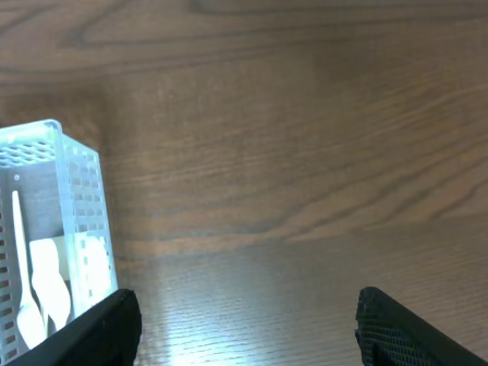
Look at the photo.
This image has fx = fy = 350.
> distance gripper fingertips→the white spoon at (31, 324)?
Approx. 340 mm
